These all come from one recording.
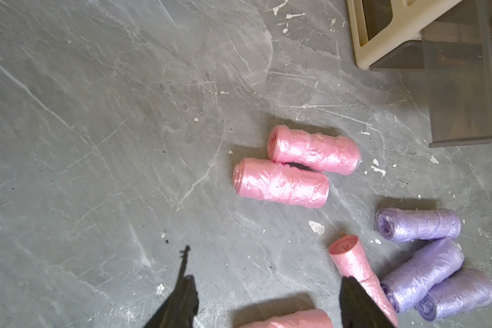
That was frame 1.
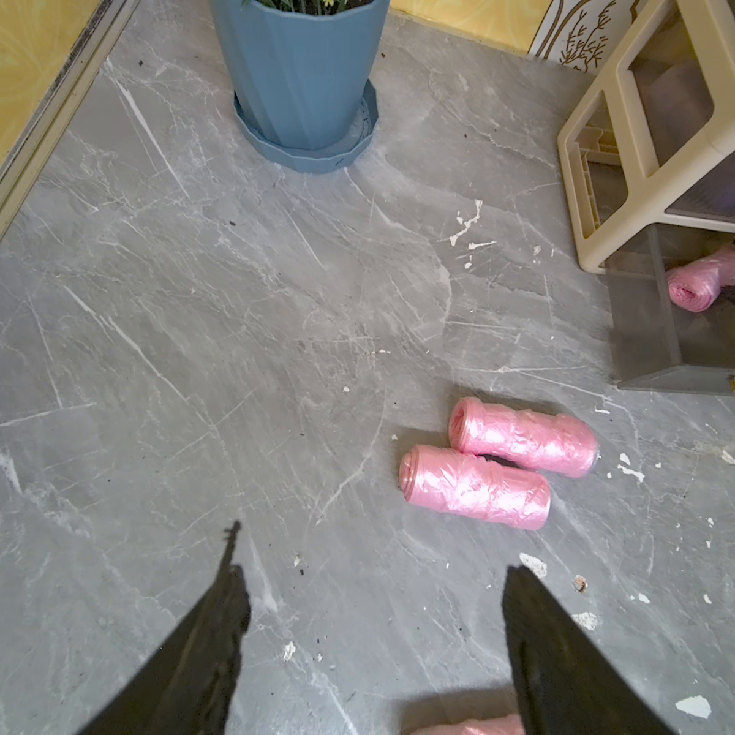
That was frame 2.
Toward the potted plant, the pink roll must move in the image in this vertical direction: up.
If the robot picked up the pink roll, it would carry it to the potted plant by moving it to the left in the frame.
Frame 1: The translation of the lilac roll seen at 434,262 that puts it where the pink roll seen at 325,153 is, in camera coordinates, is 0.137m to the left, 0.123m up and 0.025m back.
